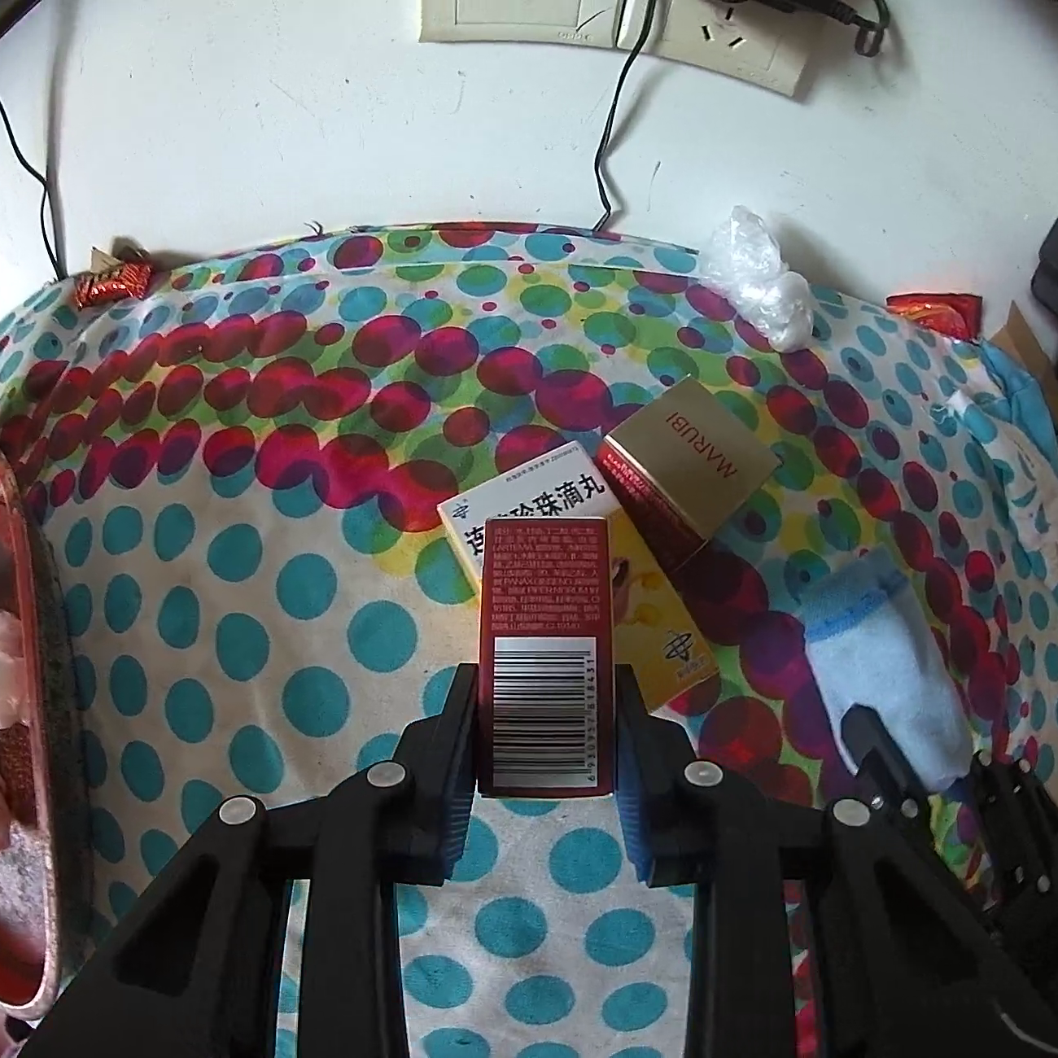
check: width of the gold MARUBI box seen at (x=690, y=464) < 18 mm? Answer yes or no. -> No.
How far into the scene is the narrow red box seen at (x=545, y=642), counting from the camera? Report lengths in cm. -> Around 10 cm.
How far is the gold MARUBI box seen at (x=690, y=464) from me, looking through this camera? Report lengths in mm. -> Around 144 mm.
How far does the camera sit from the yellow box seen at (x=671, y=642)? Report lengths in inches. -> Around 5 in.
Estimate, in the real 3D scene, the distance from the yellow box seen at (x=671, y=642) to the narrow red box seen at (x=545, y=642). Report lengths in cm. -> Around 5 cm.
